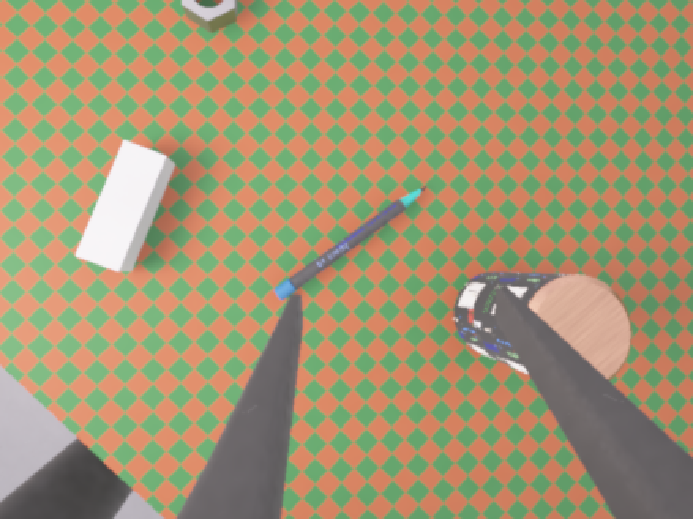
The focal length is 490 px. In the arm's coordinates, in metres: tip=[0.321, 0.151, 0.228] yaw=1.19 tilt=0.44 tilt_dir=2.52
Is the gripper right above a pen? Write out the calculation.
Pen: at (346, 245)
Spot straight below the gripper: (323, 278)
Gap right in the image ≈ 0.017 m
Gap up in the image ≈ 0.024 m
Image right, in the arm's axes = (cos(yaw), sin(yaw)) = (cos(1.19), sin(1.19)) = (0.372, 0.928)
Image up, in the arm's axes = (-sin(yaw), cos(yaw)) = (-0.928, 0.372)
Move = gap right * image right + gap up * image up = 0.017 * (0.372, 0.928) + 0.024 * (-0.928, 0.372) = (-0.016, 0.025) m
New position = tip + move = (0.321, 0.151) + (-0.016, 0.025) = (0.305, 0.176) m
Distance to move = sqrt((-0.016)^2 + 0.025^2) = 0.030 m
Lined up (within 0.02 m)? 0.030 >= 0.02, so no
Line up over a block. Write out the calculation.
Block: at (125, 207)
Spot straight below the gripper: (323, 278)
Gap right in the image ≈ -0.139 m
Gap up in the image ≈ 0.055 m
Image right, in the arm's axes = (cos(yaw), sin(yaw)) = (cos(1.19), sin(1.19)) = (0.372, 0.928)
Image up, in the arm's axes = (-sin(yaw), cos(yaw)) = (-0.928, 0.372)
Move = gap right * image right + gap up * image up = -0.139 * (0.372, 0.928) + 0.055 * (-0.928, 0.372) = (-0.103, -0.109) m
New position = tip + move = (0.321, 0.151) + (-0.103, -0.109) = (0.218, 0.042) m
Distance to move = sqrt((-0.103)^2 + (-0.109)^2) = 0.150 m
Lined up before the move (within 0.02 m)? 0.150 >= 0.02, so no
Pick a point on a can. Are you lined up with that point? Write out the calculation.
Can: at (559, 305)
Spot straight below the gripper: (323, 278)
Gap right in the image ≈ 0.123 m
Gap up in the image ≈ -0.016 m
Image right, in the arm's axes = (cos(yaw), sin(yaw)) = (cos(1.19), sin(1.19)) = (0.372, 0.928)
Image up, in the arm's axes = (-sin(yaw), cos(yaw)) = (-0.928, 0.372)
Move = gap right * image right + gap up * image up = 0.123 * (0.372, 0.928) + (-0.016) * (-0.928, 0.372) = (0.061, 0.108) m
New position = tip + move = (0.321, 0.151) + (0.061, 0.108) = (0.382, 0.259) m
Distance to move = sqrt(0.061^2 + 0.108^2) = 0.124 m
Lined up (within 0.02 m)? 0.124 >= 0.02, so no
